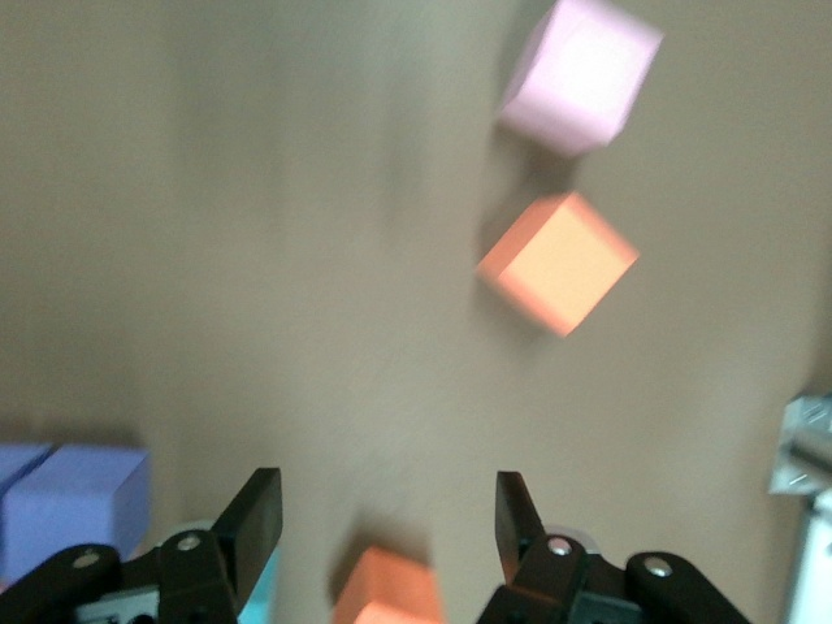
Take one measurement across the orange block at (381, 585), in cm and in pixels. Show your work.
Real size ≈ 6.6 cm
Edges: (346, 585), (436, 585)
Size in the image = 436 − 346 = 90 px
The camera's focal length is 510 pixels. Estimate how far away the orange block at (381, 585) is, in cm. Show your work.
Depth = focal length × real size ÷ size in the image = 510 × 6.6 ÷ 90 = 37.4 cm
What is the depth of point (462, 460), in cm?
38.3
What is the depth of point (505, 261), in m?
0.310
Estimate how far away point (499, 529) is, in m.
0.149
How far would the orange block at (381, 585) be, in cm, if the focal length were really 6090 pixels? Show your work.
Depth = focal length × real size ÷ size in the image = 6090 × 6.6 ÷ 90 = 446.6 cm
